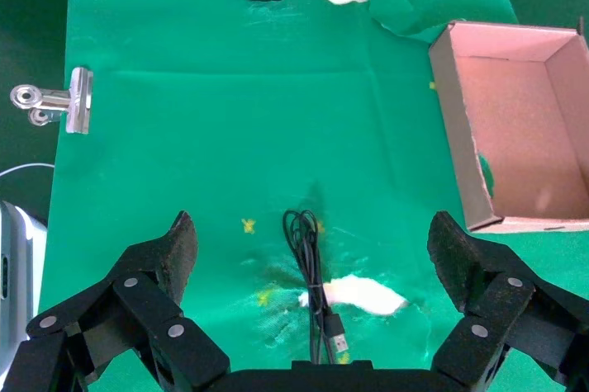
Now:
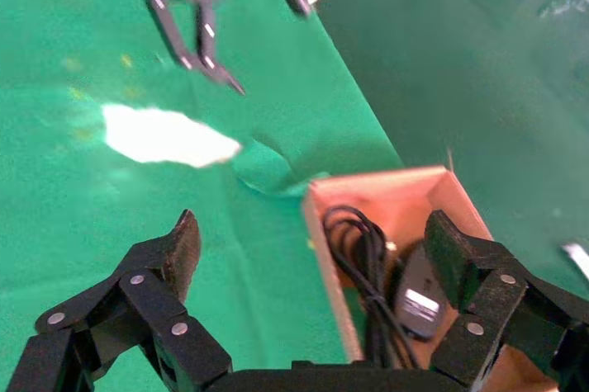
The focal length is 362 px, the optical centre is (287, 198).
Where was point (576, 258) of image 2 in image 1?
out of view
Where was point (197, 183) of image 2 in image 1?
[338, 17]
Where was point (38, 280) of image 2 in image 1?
[216, 71]
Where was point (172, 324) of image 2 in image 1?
on the gripper
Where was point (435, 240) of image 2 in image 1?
on the gripper
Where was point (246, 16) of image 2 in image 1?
out of view
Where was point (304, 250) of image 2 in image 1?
[426, 89]
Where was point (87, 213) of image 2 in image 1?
[249, 26]
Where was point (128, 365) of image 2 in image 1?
[287, 143]
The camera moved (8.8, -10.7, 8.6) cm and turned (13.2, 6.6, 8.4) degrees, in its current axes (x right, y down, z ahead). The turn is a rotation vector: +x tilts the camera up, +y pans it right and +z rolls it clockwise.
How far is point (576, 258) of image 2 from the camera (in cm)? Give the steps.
Same point in image 1: out of view, so can't triangulate
Estimated depth ≈ 120.6 cm
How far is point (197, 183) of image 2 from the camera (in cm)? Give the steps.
Same point in image 1: (338, 17)
Lens distortion: small
Without the rotation = (338, 17) rotated by (-13.2, -6.6, -8.4) degrees = (275, 111)
Shift in x = 275 - 197 = 78 px
Pixels from centre = 275 - 287 = -12 px
Depth = (focal length · move right - pixels from centre · move ahead) / shift = (362 · 8.8 - (-12) · 8.6) / 78 = (3185.6 - (-103.2)) / 78 = 3288.8 / 78 = 42.2 cm
